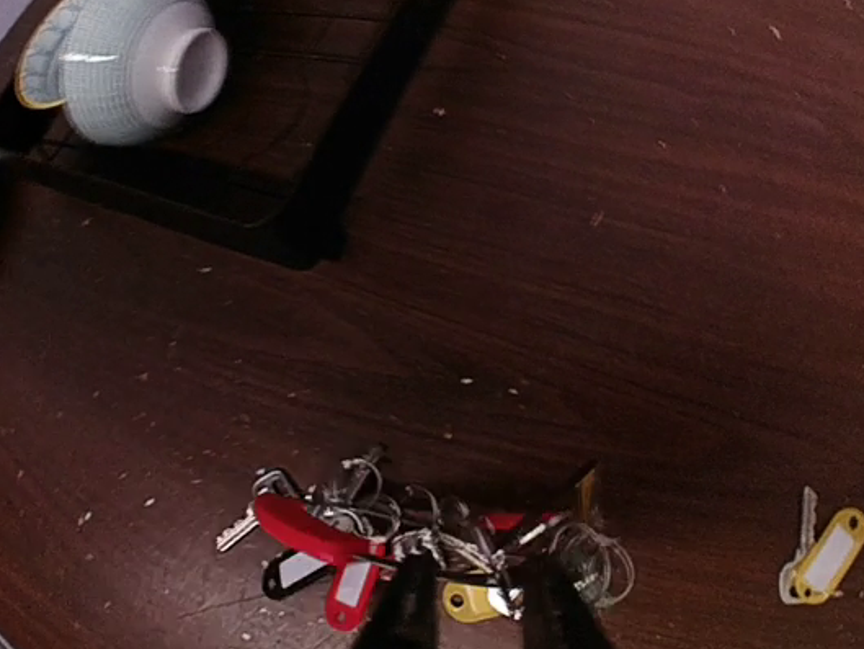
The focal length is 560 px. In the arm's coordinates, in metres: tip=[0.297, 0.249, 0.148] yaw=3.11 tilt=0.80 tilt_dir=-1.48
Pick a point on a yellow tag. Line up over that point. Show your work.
Yellow tag: pixel (825, 566)
Where the gripper would land: (519, 528)
Offset right in the picture ≈ 0.140 m
Offset up in the picture ≈ -0.034 m
Picture right, in the arm's axes = (cos(yaw), sin(yaw)) = (cos(3.11), sin(3.11)) = (-1.000, 0.032)
Picture up, in the arm's axes = (-sin(yaw), cos(yaw)) = (-0.032, -1.000)
Move = offset right * picture right + offset up * picture up = 0.140 * (-1.000, 0.032) + (-0.034) * (-0.032, -1.000) = (-0.139, 0.038) m
New position = tip + move = (0.297, 0.249) + (-0.139, 0.038) = (0.158, 0.287) m
Length of the move = sqrt((-0.139)^2 + 0.038^2) = 0.144 m
Already lined up (within 0.02 m)? 0.144 >= 0.02, so no
